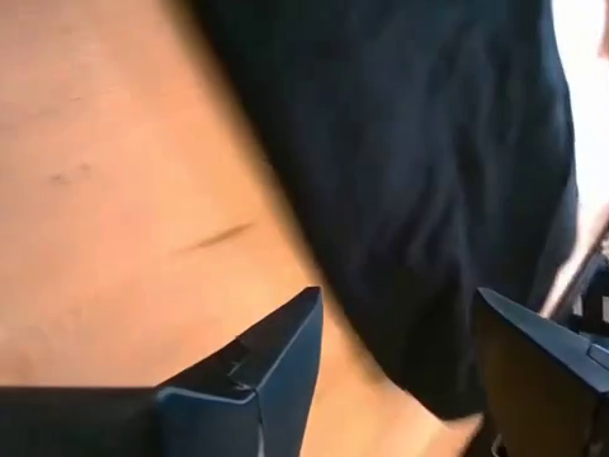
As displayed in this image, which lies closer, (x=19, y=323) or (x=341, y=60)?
(x=19, y=323)

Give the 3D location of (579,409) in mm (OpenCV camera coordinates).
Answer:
(40, 26, 55)

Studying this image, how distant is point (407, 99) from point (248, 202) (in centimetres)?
9.8

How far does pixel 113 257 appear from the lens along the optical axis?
118 millimetres

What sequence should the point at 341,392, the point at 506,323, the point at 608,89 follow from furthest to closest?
1. the point at 608,89
2. the point at 341,392
3. the point at 506,323

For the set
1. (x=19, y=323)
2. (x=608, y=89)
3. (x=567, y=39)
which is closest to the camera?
(x=19, y=323)

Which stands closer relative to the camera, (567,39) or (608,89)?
(567,39)

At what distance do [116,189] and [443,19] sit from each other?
179mm

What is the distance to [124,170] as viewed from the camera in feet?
0.386

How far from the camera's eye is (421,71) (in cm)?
19.7

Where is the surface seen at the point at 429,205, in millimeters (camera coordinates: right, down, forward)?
(64, -12, 205)

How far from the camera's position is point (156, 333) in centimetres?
12.7

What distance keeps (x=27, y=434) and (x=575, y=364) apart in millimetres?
70

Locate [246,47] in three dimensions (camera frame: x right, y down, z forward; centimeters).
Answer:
(-1.9, -5.9, 13.7)

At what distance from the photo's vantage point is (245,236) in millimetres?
144

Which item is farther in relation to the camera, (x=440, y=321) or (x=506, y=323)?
(x=440, y=321)

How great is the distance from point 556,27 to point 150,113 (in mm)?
321

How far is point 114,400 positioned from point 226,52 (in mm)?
119

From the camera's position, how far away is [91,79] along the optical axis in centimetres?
11.1

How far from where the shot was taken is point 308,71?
0.502ft

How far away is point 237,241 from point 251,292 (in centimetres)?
1.9

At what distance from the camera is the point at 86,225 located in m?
0.113

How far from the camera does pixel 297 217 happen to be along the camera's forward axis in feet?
0.519
